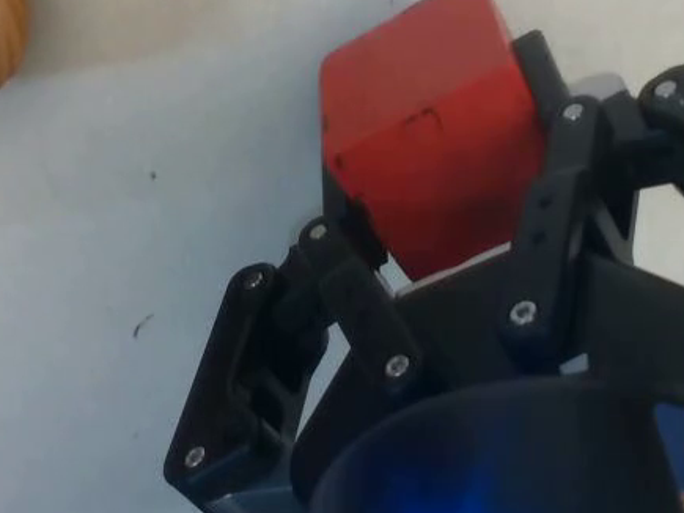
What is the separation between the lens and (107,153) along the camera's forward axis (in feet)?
1.12

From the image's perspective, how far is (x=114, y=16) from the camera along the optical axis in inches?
12.12

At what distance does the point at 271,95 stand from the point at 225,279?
0.278 ft

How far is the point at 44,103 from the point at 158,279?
8.4cm

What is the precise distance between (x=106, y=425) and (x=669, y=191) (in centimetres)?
25.9

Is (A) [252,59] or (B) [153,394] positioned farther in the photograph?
(B) [153,394]

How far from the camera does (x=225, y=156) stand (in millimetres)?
340

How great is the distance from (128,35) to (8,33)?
0.248 feet

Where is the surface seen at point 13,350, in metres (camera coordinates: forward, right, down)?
(0.402, -0.138, 0.039)

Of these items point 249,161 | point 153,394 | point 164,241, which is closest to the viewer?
point 249,161

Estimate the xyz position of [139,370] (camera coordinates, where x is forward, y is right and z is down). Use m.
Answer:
(0.408, -0.087, 0.049)

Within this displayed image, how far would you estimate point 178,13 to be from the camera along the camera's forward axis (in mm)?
307

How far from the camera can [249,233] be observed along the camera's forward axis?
36.2 cm

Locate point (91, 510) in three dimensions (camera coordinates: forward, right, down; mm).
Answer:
(468, -122, 124)

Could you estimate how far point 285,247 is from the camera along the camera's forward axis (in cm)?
36.6

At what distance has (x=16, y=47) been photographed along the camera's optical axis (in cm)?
24.2

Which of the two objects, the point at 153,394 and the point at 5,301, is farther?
the point at 153,394

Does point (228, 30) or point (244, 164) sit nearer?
point (228, 30)

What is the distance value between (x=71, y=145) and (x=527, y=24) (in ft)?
0.53

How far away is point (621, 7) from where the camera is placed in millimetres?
304

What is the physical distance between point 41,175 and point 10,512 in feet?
0.67

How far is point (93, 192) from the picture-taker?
0.35 m

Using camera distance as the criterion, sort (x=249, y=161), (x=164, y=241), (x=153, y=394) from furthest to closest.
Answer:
(x=153, y=394) → (x=164, y=241) → (x=249, y=161)
